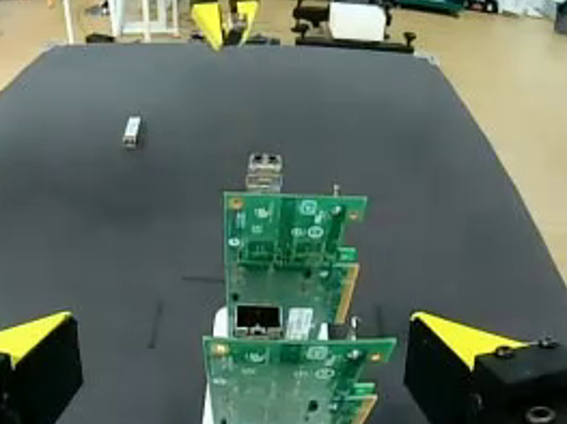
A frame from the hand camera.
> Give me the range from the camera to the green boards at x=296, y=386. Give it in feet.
0.6 ft
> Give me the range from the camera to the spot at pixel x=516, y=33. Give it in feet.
10.9 ft
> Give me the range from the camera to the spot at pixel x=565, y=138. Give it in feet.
6.7 ft
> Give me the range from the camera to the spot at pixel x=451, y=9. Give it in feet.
11.2 ft
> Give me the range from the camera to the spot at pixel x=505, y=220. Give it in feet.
1.4 ft
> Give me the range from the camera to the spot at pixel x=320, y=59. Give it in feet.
2.2 ft
